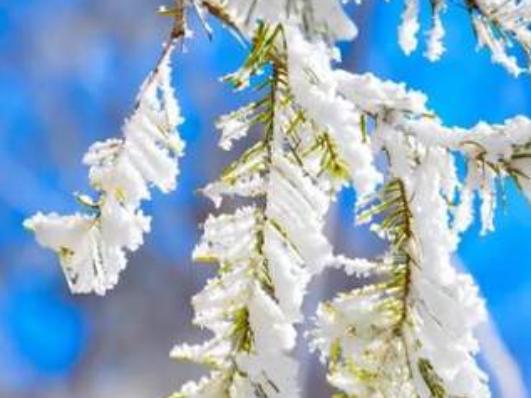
What distance separates the snowy sprig at [118, 189] from the camera (centimetres)? 53.2 centimetres.
I'm checking: the surface at [371, 126] further than 120 centimetres from the camera? No.
Report the depth value at the surface at [89, 209]. [centimetres] 54.1 centimetres.
Is distance camera to the surface at [255, 346] smaller than 20 centimetres? No.
depth of the surface at [230, 326]
[centimetres] 51.8 centimetres.
Give the 3D distance separating the snowy sprig at [118, 189] and the surface at [255, 346]. [centimetres] 8.3 centimetres.
